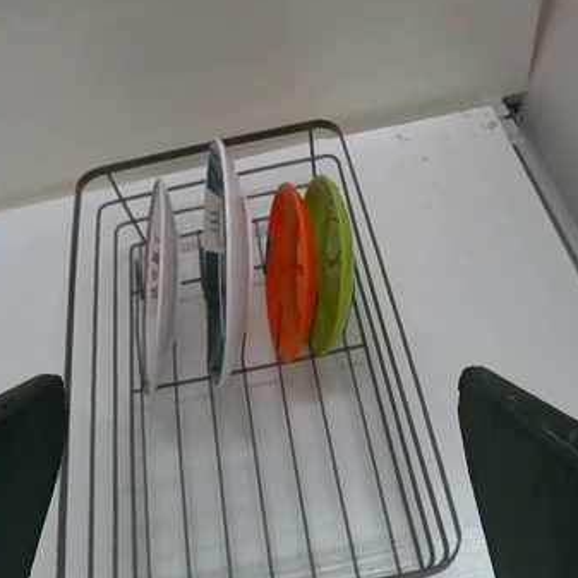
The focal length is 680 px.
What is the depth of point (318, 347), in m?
0.54
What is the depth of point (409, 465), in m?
0.52
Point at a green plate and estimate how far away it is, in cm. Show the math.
Location: (325, 204)
Opposite edges: (328, 178), (334, 345)
Apparent size = √((334 − 328)² + (345 − 178)²) = 167 px
Real size ≈ 13.1 cm
Depth = focal length × real size ÷ apparent size = 680 × 13.1 ÷ 167 = 53.3 cm
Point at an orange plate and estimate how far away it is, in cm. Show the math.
Location: (290, 249)
Opposite edges: (291, 186), (291, 359)
Apparent size = 359 − 186 = 173 px
Real size ≈ 13.8 cm
Depth = focal length × real size ÷ apparent size = 680 × 13.8 ÷ 173 = 54.2 cm
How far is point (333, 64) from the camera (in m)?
0.70
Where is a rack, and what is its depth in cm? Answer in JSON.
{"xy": [290, 484], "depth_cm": 54.3}
